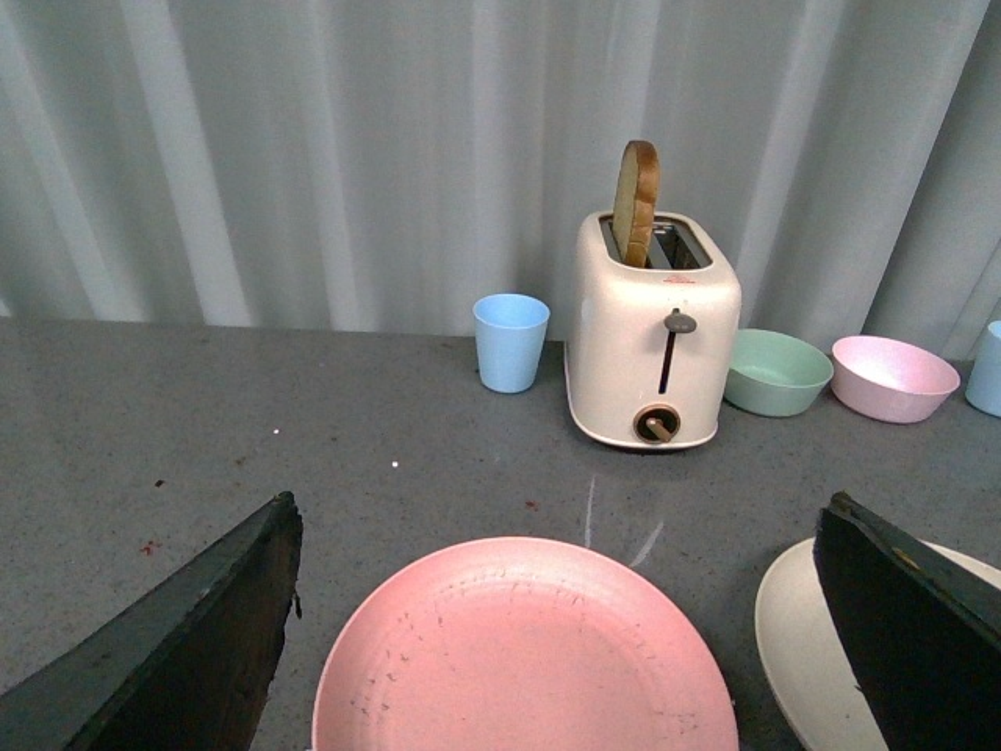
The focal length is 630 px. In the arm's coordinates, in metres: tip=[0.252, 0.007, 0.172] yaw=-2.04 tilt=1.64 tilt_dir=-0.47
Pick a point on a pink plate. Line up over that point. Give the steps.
Pink plate: pixel (524, 648)
Spot straight below the gripper: below the picture
Gap right in the picture ~ 0.014 m
Gap up in the picture ~ 0.203 m
Picture right, in the arm's axes = (cos(yaw), sin(yaw)) = (cos(-2.04), sin(-2.04)) = (-0.452, -0.892)
Picture up, in the arm's axes = (-sin(yaw), cos(yaw)) = (0.892, -0.452)
Move = gap right * picture right + gap up * picture up = 0.014 * (-0.452, -0.892) + 0.203 * (0.892, -0.452) = (0.175, -0.104) m
Target = tip + move = (0.252, 0.007) + (0.175, -0.104) = (0.427, -0.097) m
Length of the move = sqrt(0.175**2 + (-0.104)**2) = 0.204 m
Already lined up (within 0.02 m)? 0.204 >= 0.02, so no
